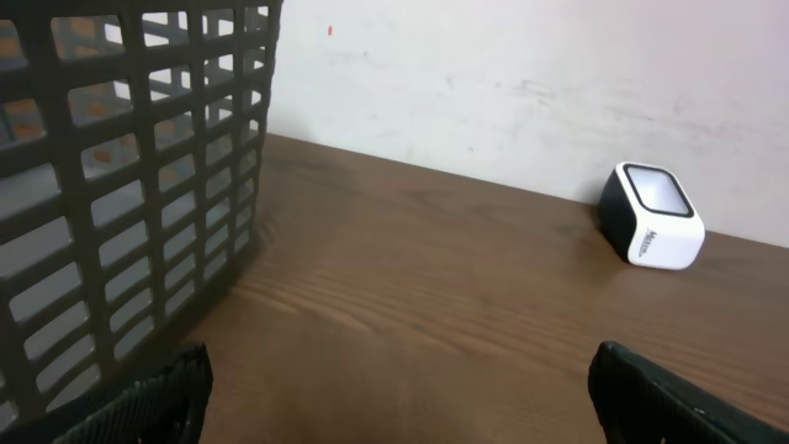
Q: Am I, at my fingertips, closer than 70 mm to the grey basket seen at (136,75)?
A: No.
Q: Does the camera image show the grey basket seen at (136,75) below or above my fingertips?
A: Above.
